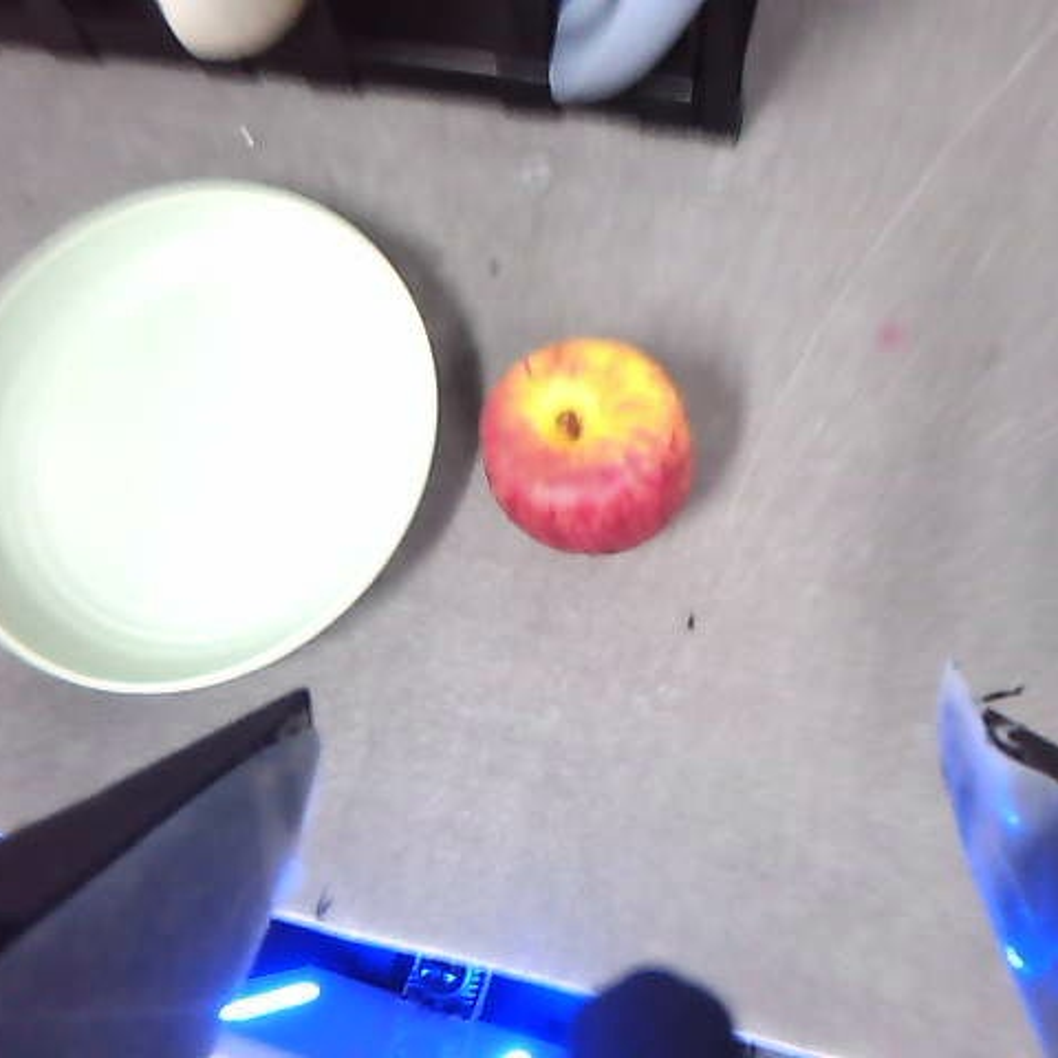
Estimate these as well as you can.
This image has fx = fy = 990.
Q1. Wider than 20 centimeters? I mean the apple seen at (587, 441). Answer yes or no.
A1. no

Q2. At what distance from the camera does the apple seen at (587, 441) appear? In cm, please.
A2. The apple seen at (587, 441) sits about 31.6 centimeters away.

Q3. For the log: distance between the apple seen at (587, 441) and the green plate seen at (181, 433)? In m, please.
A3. They're about 0.186 meters apart.

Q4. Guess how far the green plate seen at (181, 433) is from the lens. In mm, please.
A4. About 399 millimeters.

